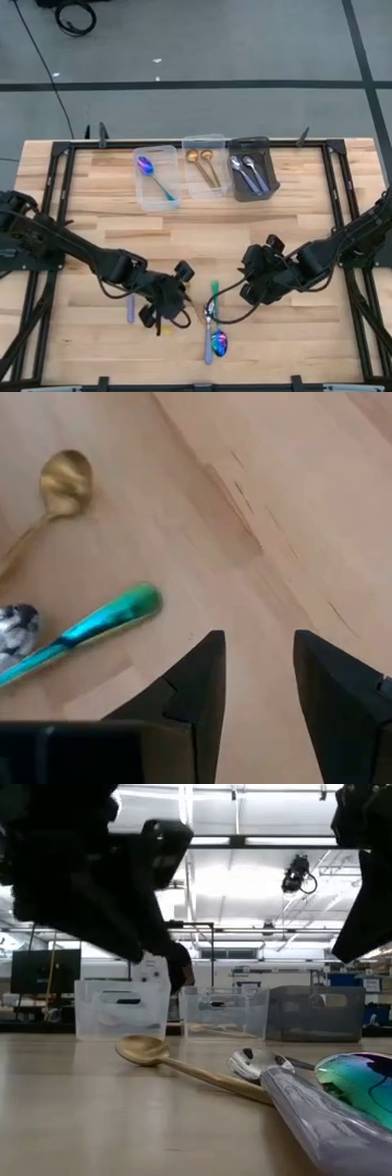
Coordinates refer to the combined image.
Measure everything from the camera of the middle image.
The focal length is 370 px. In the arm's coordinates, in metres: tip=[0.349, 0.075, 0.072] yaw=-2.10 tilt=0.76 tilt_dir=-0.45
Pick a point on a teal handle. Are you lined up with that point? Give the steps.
Teal handle: at (101, 619)
Going straight down, the gripper lands at: (263, 682)
Offset right in the image: about -0.083 m
Offset up in the image: about 0.030 m
Image right, in the arm's axes = (cos(yaw), sin(yaw)) = (cos(-2.10), sin(-2.10)) = (-0.505, -0.863)
Image up, in the arm's axes = (-sin(yaw), cos(yaw)) = (0.863, -0.505)
Move = offset right * image right + offset up * image up = -0.083 * (-0.505, -0.863) + 0.030 * (0.863, -0.505) = (0.068, 0.056) m
Goal = tip + move = (0.349, 0.075) + (0.068, 0.056) = (0.417, 0.131) m
Distance to move = sqrt(0.068^2 + 0.056^2) = 0.088 m
Lined up (within 0.02 m)? 0.088 >= 0.02, so no
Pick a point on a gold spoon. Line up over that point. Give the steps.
Gold spoon: at (68, 477)
Going straight down, the gripper lands at: (263, 682)
Offset right in the image: about -0.111 m
Offset up in the image: about 0.117 m
Image right, in the arm's axes = (cos(yaw), sin(yaw)) = (cos(-2.10), sin(-2.10)) = (-0.505, -0.863)
Image up, in the arm's axes = (-sin(yaw), cos(yaw)) = (0.863, -0.505)
Move = offset right * image right + offset up * image up = -0.111 * (-0.505, -0.863) + 0.117 * (0.863, -0.505) = (0.157, 0.037) m
Goal = tip + move = (0.349, 0.075) + (0.157, 0.037) = (0.506, 0.112) m
Distance to move = sqrt(0.157^2 + 0.037^2) = 0.161 m
Lined up already (within 0.02 m)? 0.161 >= 0.02, so no
